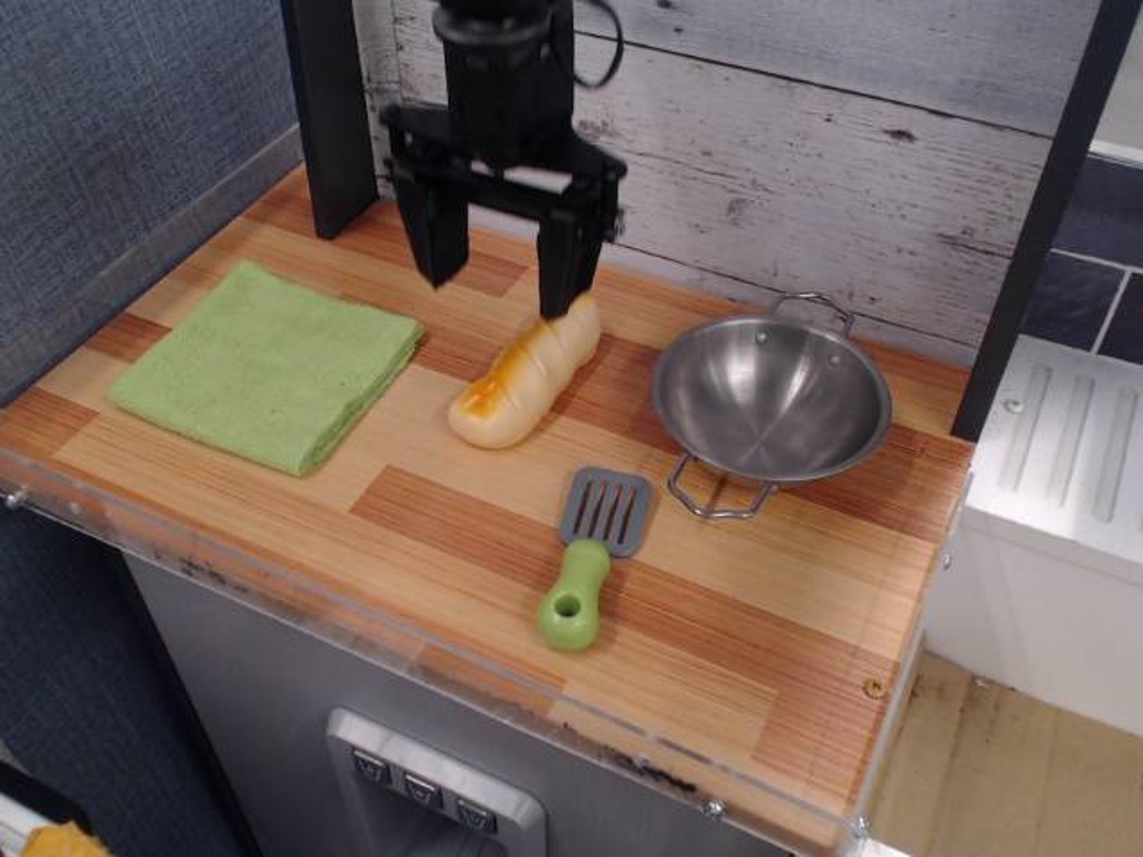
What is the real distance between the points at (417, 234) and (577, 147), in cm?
7.7
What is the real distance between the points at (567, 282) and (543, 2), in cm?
9.8
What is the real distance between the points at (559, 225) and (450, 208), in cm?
6.7
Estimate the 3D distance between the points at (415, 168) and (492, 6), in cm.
7.7
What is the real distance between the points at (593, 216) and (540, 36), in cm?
6.5
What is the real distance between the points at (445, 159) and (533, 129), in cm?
4.8
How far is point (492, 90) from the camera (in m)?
0.373
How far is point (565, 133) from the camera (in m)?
0.402
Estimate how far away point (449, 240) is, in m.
0.443
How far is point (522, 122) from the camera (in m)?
0.383
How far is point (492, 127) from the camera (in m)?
0.383
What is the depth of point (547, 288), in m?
0.413
